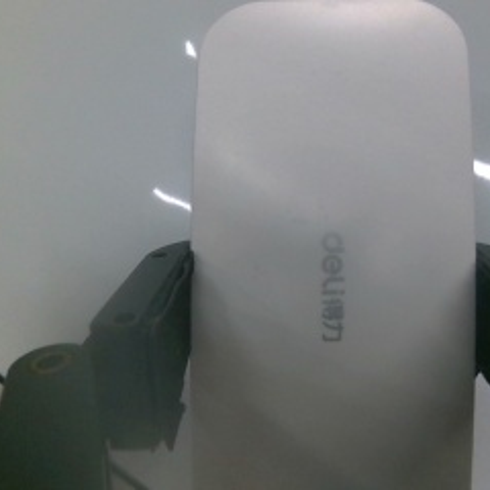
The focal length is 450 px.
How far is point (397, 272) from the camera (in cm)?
8.8
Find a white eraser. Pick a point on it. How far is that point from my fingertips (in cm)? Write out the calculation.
Where the fingertips would meet: pixel (322, 270), depth ~ 11.2 cm
White eraser: pixel (333, 199), depth ~ 9.0 cm
Forward = object depth - fingertip depth = 9.0 - 11.2 = -2.2 cm
Right of the fingertips ~ 0.1 cm
Down from the fingertips ~ -1.6 cm
Distance = sqrt(forward**2 + right**2 + down**2) = sqrt((-2.2)**2 + 0.1**2 + (-1.6)**2) = 2.7 cm
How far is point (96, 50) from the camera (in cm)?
18.3
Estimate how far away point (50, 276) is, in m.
0.177
